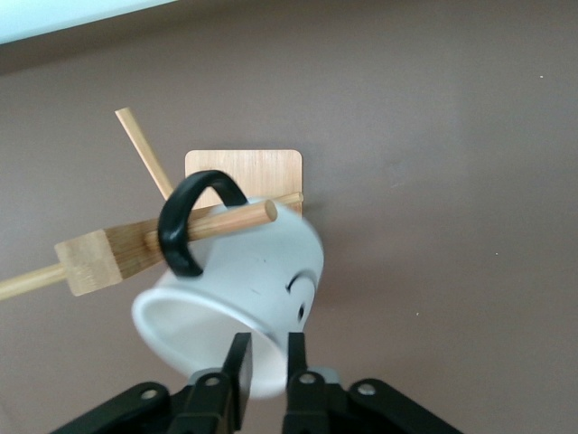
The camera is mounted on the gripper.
Measured from the camera, the rack peg at 229,220 is 6.2 in away.
The distance between the lens and the mug at 243,293 is 6.9 in.
Of the surface at 424,118 and the surface at 206,419, nearest the camera position is the surface at 206,419.
The Euclidean distance from the rack peg at 229,220 to the mug at 243,293 measures 1.6 in.
The distance separating the surface at 380,63 and the surface at 214,298 is roughly 15.7 in.
The distance between the camera and the surface at 345,29 comes out to 17.6 in.
